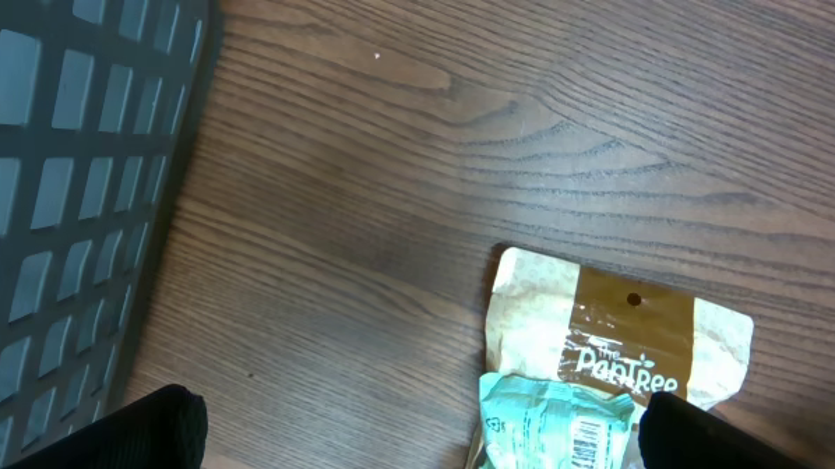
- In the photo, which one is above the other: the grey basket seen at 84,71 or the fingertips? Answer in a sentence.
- In the photo, the grey basket seen at 84,71 is above the fingertips.
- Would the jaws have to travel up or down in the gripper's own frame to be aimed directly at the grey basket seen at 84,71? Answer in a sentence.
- For pointing at the grey basket seen at 84,71, the required vertical shift in the end effector's frame is up.
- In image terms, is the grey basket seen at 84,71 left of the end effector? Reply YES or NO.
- YES
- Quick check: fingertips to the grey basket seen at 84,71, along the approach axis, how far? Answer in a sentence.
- The gripper's remaining advance to be level with the grey basket seen at 84,71 is 8.9 cm.
